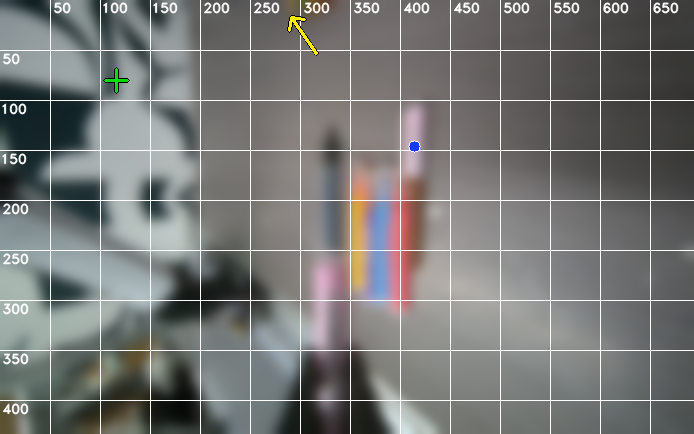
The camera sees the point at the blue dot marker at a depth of 20.7 centimeters.
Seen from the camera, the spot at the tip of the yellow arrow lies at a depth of 30.8 centimeters.
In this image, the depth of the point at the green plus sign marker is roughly 51.4 centimeters.
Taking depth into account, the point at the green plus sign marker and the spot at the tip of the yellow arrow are 45.6 centimeters apart.
